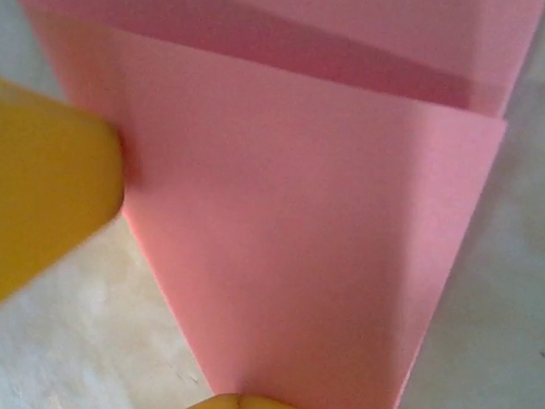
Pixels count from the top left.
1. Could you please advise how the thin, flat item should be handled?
Gently, without creasing it
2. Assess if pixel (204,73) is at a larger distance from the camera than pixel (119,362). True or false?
false
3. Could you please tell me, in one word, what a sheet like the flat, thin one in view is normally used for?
Writing
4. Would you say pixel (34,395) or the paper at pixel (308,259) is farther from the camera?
pixel (34,395)
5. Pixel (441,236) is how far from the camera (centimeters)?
6.5 centimeters
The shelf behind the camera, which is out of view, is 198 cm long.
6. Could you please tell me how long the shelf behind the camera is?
The shelf behind the camera is 198 cm long.
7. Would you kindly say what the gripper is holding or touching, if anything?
Seemingly a folded pink sheet
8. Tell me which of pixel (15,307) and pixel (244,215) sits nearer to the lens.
pixel (244,215)
